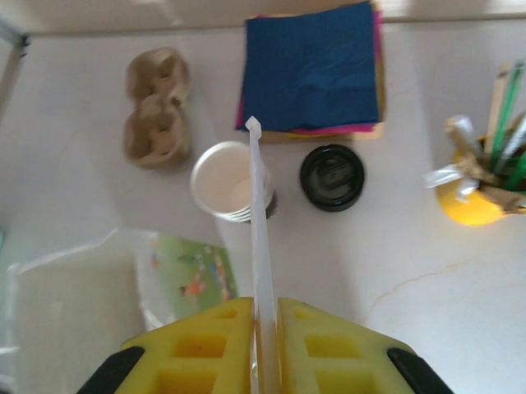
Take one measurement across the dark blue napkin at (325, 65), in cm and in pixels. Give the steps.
Physical span: about 19.3 cm
Endpoints: (245, 70), (374, 63)
Apparent span = sqrt((374 - 245)^2 + (70 - 63)^2) = 129 px
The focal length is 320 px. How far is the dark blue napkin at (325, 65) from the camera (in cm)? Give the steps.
Distance = focal length * physical span / apparent span = 320 * 19.3 / 129 = 47.9 cm
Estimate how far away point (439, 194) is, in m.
0.454
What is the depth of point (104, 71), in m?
0.671
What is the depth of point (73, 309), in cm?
33.9
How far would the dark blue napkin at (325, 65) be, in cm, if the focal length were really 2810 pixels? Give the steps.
Distance = focal length * physical span / apparent span = 2810 * 19.3 / 129 = 420.4 cm
